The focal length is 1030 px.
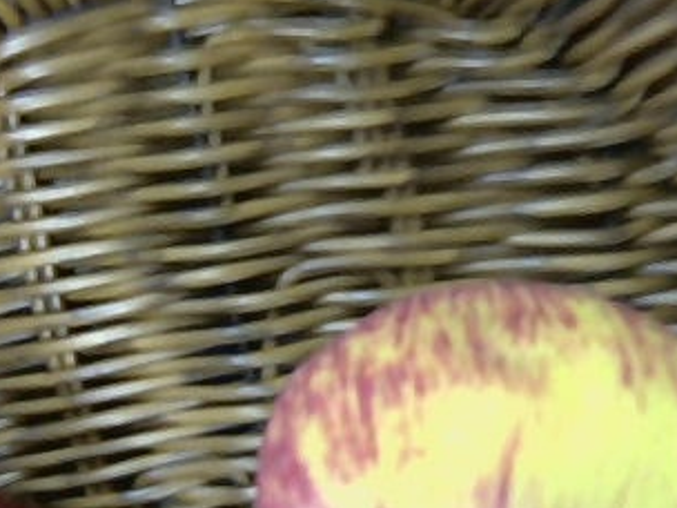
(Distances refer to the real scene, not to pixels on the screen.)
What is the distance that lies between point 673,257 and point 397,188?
56 mm

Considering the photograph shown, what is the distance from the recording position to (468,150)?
198mm

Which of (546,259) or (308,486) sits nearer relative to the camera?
(308,486)

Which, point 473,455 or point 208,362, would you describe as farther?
point 208,362

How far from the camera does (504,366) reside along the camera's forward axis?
0.372 ft

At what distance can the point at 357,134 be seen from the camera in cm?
19.8

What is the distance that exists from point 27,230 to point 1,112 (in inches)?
0.93

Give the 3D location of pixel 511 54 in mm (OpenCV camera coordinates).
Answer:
(33, -38, 194)

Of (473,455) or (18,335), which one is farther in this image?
(18,335)

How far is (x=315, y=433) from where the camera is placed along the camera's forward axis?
0.381 ft

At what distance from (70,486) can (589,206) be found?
119mm

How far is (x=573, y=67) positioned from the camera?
0.194 metres

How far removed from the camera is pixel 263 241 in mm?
204

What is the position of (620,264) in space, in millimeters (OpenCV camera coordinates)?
(55, 2, 199)

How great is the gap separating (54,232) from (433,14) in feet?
0.281

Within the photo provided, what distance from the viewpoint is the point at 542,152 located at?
7.76 inches

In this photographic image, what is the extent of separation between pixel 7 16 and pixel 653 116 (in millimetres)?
124

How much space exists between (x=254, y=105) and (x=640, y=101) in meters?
0.074

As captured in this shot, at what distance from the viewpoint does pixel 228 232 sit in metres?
0.206

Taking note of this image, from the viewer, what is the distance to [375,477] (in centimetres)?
10.9

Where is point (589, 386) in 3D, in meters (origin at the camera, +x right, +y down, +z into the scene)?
(0.027, 0.014, 0.111)
